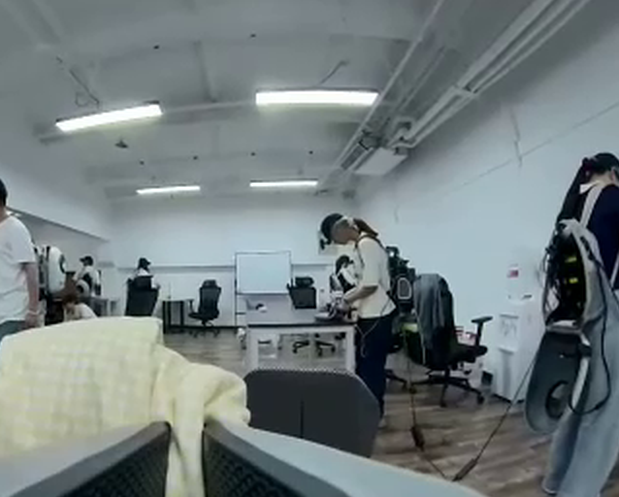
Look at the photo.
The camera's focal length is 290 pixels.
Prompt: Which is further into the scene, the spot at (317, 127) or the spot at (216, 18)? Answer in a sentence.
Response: I think the spot at (317, 127).

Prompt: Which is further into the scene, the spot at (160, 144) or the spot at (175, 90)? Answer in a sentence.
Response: I think the spot at (160, 144).

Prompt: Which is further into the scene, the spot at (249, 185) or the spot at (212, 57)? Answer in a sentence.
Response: I think the spot at (249, 185).

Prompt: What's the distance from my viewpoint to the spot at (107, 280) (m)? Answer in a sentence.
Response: The camera is 4.45m from the spot at (107, 280).

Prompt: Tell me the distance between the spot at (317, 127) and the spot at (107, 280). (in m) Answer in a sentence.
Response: I'd say 4.49m.

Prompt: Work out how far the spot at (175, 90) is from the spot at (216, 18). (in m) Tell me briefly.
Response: Roughly 1.18m in a straight line.

